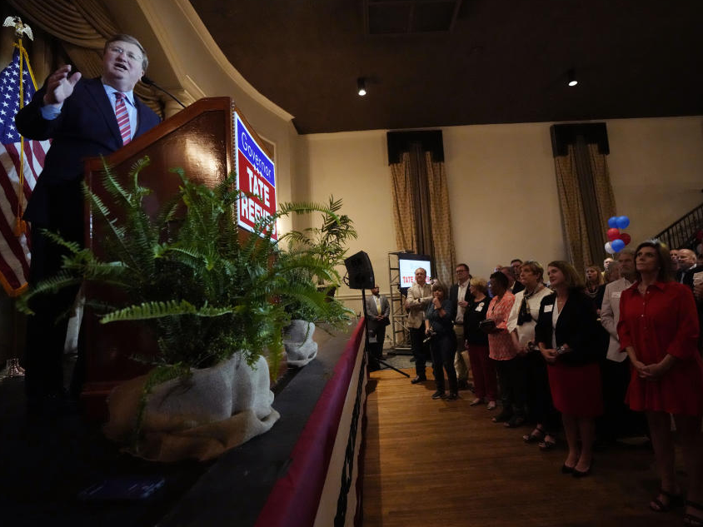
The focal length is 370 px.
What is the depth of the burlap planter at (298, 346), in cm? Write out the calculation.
Edge pixels: (300, 319), (300, 367)
True span ≈ 18.9 cm
Apparent span = 367 - 319 = 48 px
Distance = focal length * true span / apparent span = 370 * 18.9 / 48 = 145.7 cm
